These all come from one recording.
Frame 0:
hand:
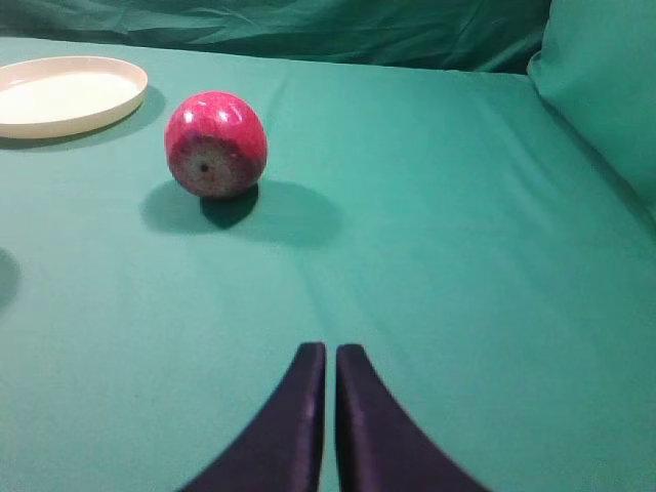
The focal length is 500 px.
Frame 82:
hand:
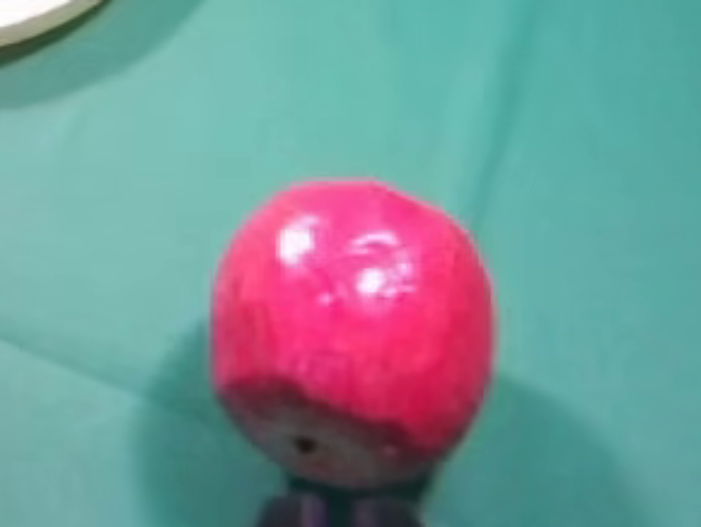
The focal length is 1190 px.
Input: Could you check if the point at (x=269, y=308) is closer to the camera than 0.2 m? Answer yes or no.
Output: No
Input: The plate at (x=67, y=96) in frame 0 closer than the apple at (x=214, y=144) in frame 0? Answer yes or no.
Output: No
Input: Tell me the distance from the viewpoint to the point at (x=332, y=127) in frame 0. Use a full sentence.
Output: The point at (x=332, y=127) in frame 0 is at a depth of 0.518 m.
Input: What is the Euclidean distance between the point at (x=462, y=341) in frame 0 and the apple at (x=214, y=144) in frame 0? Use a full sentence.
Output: The segment joining the point at (x=462, y=341) in frame 0 and the apple at (x=214, y=144) in frame 0 has a length of 0.215 m.
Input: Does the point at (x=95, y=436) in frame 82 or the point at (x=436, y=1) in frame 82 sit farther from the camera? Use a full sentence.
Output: Between the point at (x=95, y=436) in frame 82 and the point at (x=436, y=1) in frame 82, the object deeper in the scene is the point at (x=436, y=1) in frame 82.
